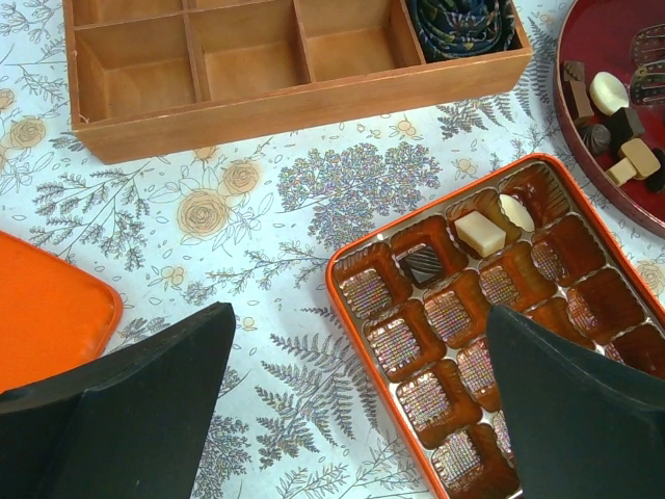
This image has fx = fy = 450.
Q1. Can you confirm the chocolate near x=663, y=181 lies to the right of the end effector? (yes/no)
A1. yes

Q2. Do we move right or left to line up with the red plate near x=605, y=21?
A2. For the red plate near x=605, y=21, it's right.

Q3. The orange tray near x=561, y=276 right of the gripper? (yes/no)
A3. yes

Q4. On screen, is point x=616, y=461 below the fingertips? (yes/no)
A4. Yes.

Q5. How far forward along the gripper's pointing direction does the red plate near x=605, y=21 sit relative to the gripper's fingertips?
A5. 355 mm or so.

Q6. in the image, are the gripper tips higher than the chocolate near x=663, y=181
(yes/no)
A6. No.

